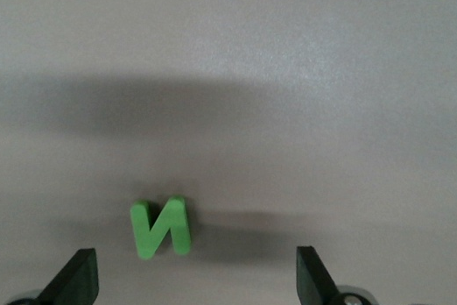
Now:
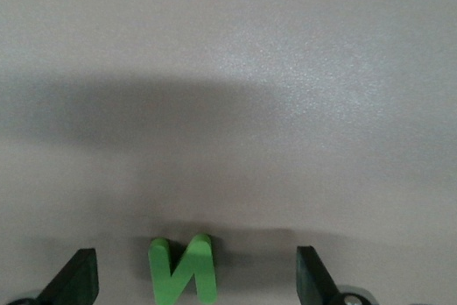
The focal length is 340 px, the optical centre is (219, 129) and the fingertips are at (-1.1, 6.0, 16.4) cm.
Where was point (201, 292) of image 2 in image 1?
[176, 243]
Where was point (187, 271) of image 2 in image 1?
[164, 226]
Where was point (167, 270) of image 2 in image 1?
[147, 225]
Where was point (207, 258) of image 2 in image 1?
[181, 215]
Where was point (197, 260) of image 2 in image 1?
[172, 216]
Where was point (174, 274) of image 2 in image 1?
[153, 229]
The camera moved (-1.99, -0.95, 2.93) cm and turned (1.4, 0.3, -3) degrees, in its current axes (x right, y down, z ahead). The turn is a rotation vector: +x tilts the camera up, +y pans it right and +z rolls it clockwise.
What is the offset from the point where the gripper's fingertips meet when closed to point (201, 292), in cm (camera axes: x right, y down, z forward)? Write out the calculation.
Same point in image 1: (176, 243)
Lens distortion: small
With the camera's turn undone = (176, 243) rotated by (-1.4, -0.3, 3) degrees = (168, 250)
Shift in y = 250 − 292 = -42 px
Pixels from centre = 250 − 129 = 121 px
Depth = (focal length × move down − pixels from centre × move ahead) ÷ shift = (340 × (-0.95) − 121 × 2.93) ÷ (-42) = (-323 − 354.53) ÷ (-42) = -677.53 ÷ (-42) = 16.1 cm
Right of the camera = (x − centre x) × depth ÷ focal length = (201 − 219) × 16.1 ÷ 340 = -0.9 cm
Down from the camera = (y − centre y) × depth ÷ focal length = (292 − 129) × 16.1 ÷ 340 = 7.7 cm
Offset = (right, down, depth) − fingertips = (-0.9, 7.7, 16.1) − (-1.1, 6.0, 16.4) = (0.2, 1.7, -0.3) cm
Would closing now pinch that exact spot? maybe
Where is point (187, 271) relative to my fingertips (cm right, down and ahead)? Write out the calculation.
Same point in image 1: (164, 226)
Lens distortion: small
With the camera's turn undone = (164, 226) rotated by (-1.4, -0.3, 3) degrees = (157, 232)
Shift in y = 232 − 271 = -39 px
Pixels from centre = 232 − 129 = 103 px
Depth = (focal length × move down − pixels from centre × move ahead) ÷ shift = (340 × (-0.95) − 103 × 2.93) ÷ (-39) = (-323 − 301.79) ÷ (-39) = -624.79 ÷ (-39) = 16.0 cm
Right of the camera = (x − centre x) × depth ÷ focal length = (187 − 219) × 16.0 ÷ 340 = -1.5 cm
Down from the camera = (y − centre y) × depth ÷ focal length = (271 − 129) × 16.0 ÷ 340 = 6.7 cm
Offset = (right, down, depth) − fingertips = (-1.5, 6.7, 16.0) − (-1.1, 6.0, 16.4) = (-0.4, 0.7, -0.4) cm
Would closing now pinch that exact spot? yes
